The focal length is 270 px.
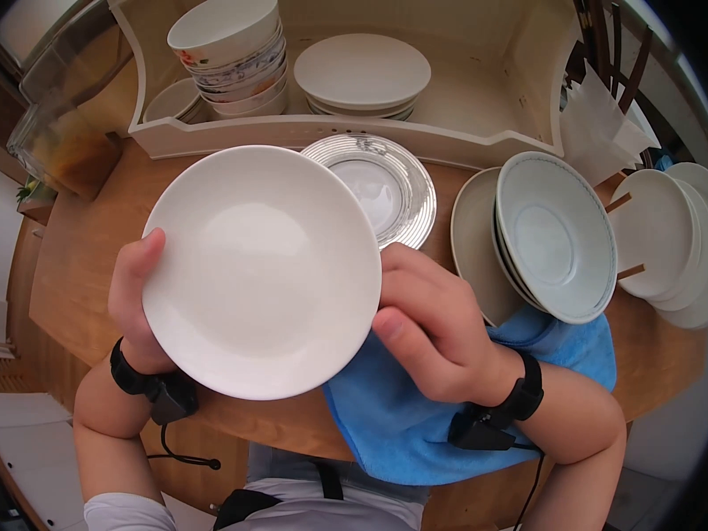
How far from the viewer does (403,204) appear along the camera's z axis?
0.825 ft

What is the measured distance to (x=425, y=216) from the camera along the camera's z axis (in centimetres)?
24.9

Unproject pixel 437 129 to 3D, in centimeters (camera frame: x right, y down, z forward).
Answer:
(9.1, -14.5, 25.6)

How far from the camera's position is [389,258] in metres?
0.171

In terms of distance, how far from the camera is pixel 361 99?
237 mm

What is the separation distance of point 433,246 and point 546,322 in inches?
5.73

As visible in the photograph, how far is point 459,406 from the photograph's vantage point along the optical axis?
218 millimetres

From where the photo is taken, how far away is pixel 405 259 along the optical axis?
0.565ft

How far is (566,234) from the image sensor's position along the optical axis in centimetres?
23.1

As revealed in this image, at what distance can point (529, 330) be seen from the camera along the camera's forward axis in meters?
0.217

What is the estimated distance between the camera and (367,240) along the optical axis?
5.77 inches

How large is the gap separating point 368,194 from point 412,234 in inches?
2.20

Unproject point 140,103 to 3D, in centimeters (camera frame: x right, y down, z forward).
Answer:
(-29.1, -23.4, 24.0)

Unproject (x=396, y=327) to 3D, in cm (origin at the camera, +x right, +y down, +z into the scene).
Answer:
(2.4, 3.4, 14.8)
